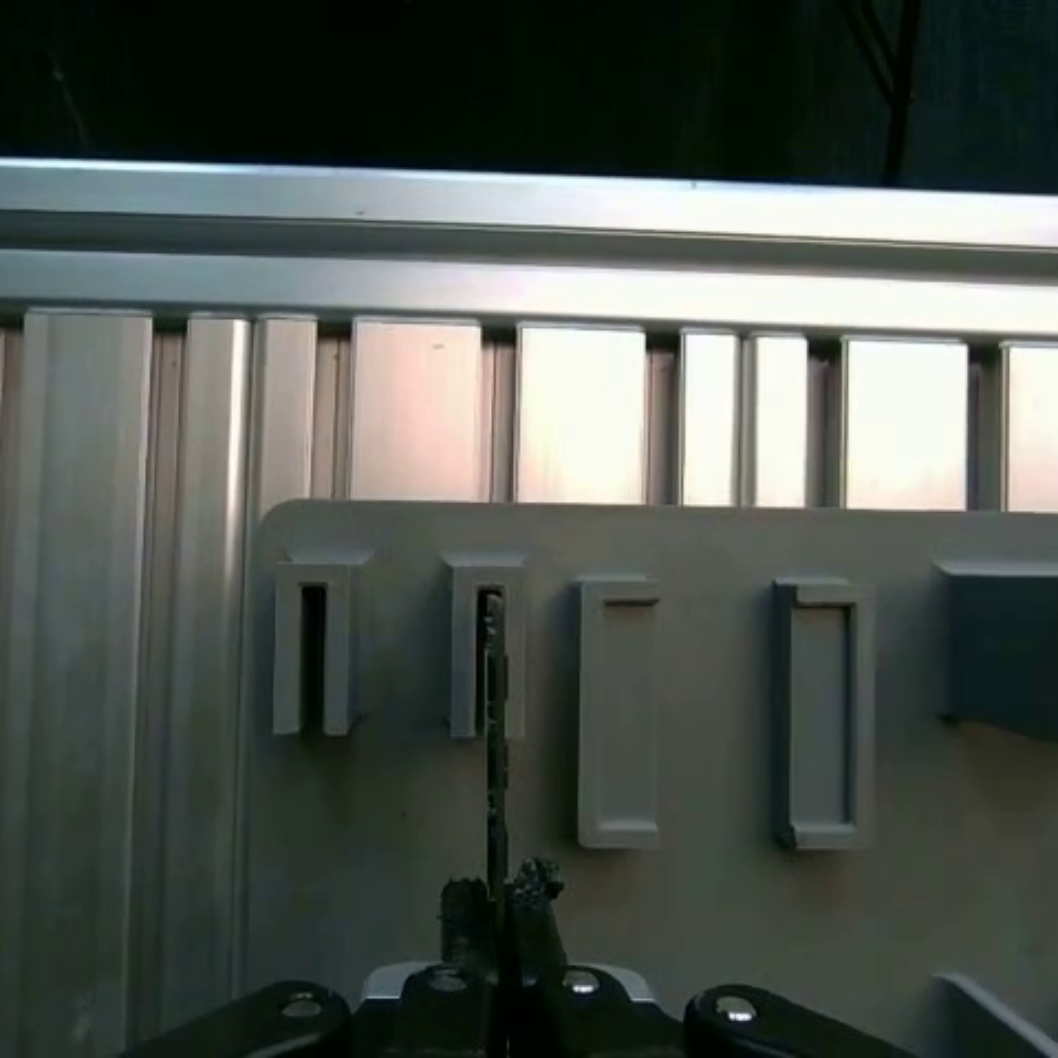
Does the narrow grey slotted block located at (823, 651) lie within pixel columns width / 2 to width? Yes
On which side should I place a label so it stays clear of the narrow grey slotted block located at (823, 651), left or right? Left
